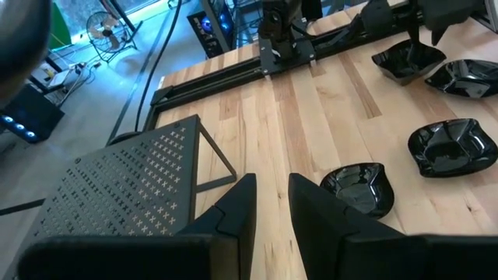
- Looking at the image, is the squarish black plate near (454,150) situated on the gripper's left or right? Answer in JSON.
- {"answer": "right"}
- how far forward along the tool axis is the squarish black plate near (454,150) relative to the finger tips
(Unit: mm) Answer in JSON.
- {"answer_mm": 202}
